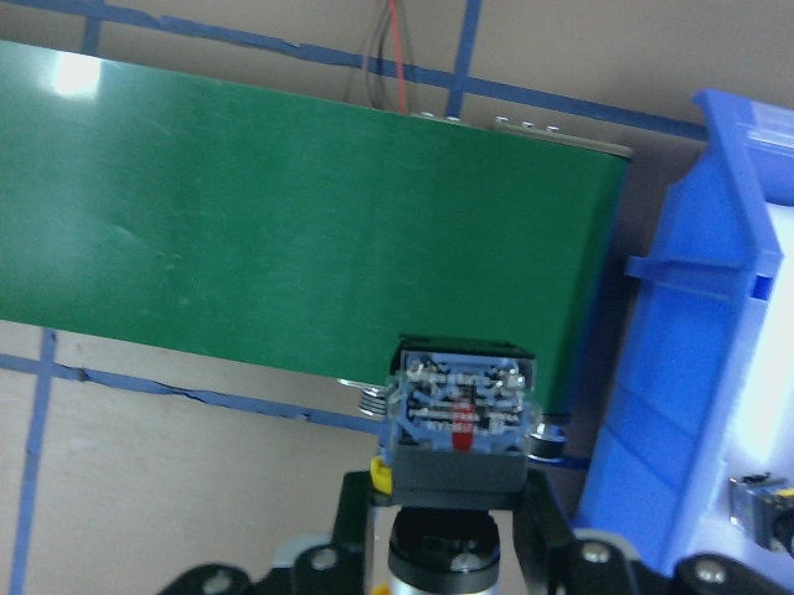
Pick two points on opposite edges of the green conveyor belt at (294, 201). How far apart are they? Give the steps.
True size ~ 14.6 cm
Edge pixels: (265, 363), (313, 99)
Apparent size = sqrt((313 - 265)**2 + (363 - 99)**2) = 268 px
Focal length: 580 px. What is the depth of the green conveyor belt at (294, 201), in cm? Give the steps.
Distance = focal length * true size / apparent size = 580 * 14.6 / 268 = 31.6 cm
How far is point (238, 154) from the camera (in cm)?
31.2
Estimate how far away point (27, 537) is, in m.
0.407
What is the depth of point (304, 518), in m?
0.409
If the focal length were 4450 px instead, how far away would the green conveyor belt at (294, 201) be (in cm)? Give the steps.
Distance = focal length * true size / apparent size = 4450 * 14.6 / 268 = 242.4 cm
